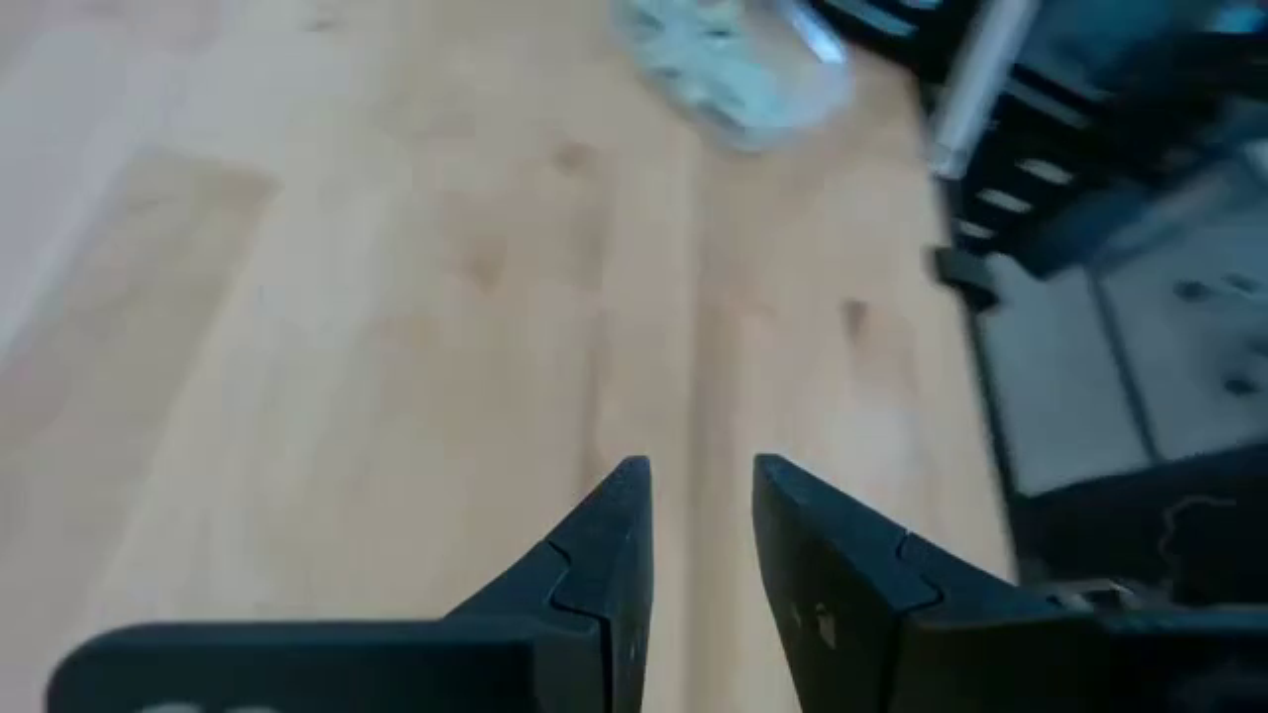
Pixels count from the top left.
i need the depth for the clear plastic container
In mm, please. 399
